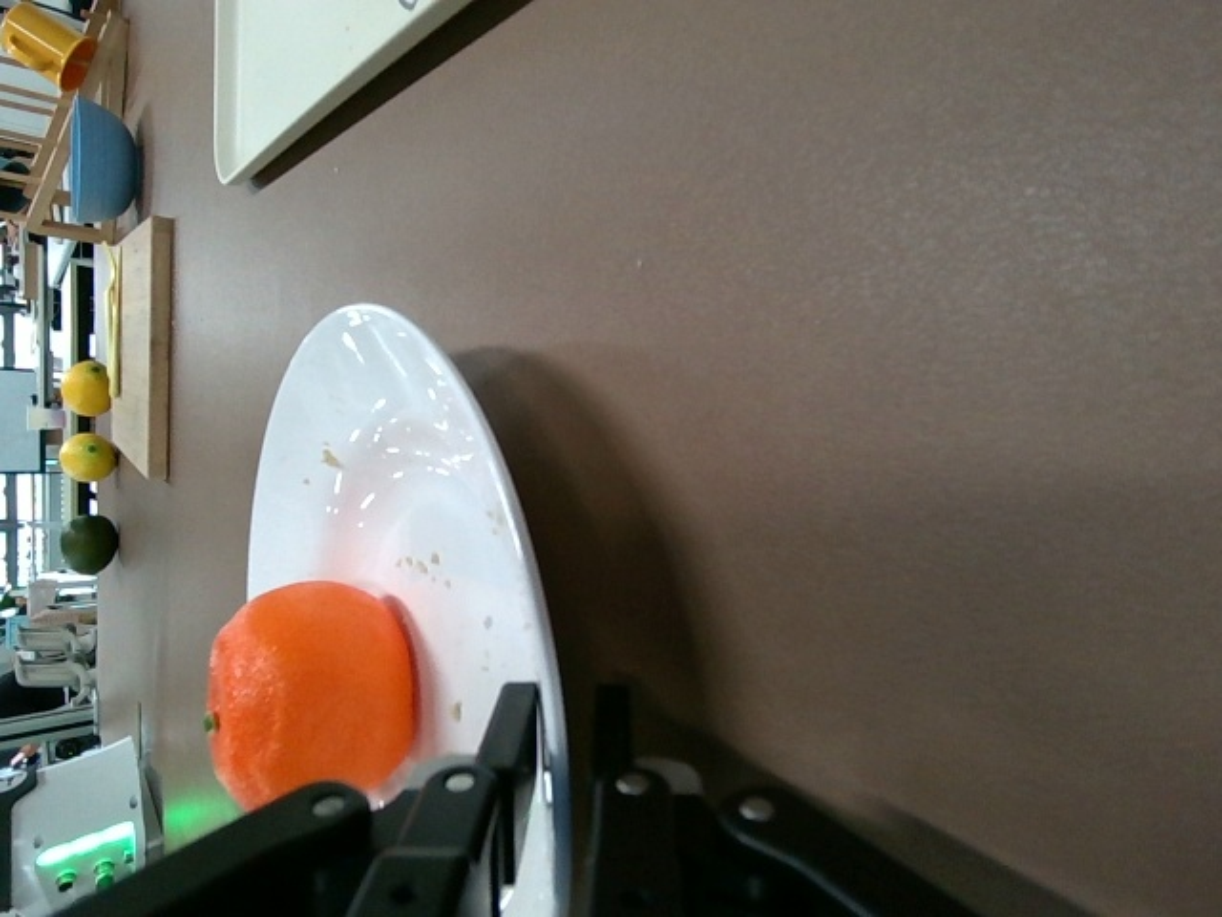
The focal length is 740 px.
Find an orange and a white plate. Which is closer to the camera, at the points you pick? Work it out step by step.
Orange: at (312, 669), depth ≈ 22.3 cm
White plate: at (384, 488), depth ≈ 25.3 cm
Depths: 22.3 < 25.3
Closer to the camera: orange
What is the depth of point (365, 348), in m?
0.217
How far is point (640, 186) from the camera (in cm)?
16.7
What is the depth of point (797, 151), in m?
0.134
